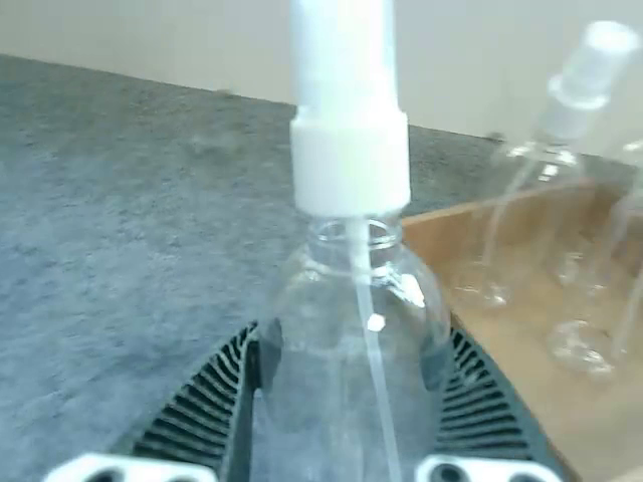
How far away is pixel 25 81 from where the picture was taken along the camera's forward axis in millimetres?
452

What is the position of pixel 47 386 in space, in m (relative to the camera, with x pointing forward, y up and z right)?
(0.214, -0.068, -0.135)

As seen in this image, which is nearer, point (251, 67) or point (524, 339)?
point (524, 339)

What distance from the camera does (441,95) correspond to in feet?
1.341

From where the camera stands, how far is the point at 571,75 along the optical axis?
0.177m

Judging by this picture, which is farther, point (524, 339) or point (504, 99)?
point (504, 99)

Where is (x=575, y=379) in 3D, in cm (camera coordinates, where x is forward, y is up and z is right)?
(22.8, -6.9, 12.1)

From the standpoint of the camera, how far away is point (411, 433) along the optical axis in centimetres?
9.8

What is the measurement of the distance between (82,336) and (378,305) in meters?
0.202

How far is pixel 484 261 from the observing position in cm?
28.4

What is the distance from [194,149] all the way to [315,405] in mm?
324

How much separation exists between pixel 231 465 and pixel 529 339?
208 millimetres

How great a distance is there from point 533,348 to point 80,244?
10.79 inches

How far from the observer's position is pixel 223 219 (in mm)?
312

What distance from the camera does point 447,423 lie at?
0.306 ft

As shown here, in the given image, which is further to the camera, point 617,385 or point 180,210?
point 180,210

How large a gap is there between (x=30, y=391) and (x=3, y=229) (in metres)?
0.133

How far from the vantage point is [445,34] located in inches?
14.79

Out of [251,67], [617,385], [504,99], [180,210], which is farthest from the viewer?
[251,67]

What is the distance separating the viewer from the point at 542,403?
0.716ft

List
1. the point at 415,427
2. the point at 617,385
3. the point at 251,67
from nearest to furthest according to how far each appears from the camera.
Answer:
the point at 415,427 < the point at 617,385 < the point at 251,67

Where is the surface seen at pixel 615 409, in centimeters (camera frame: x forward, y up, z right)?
(21.6, -8.0, 13.4)

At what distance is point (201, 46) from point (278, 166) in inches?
6.65
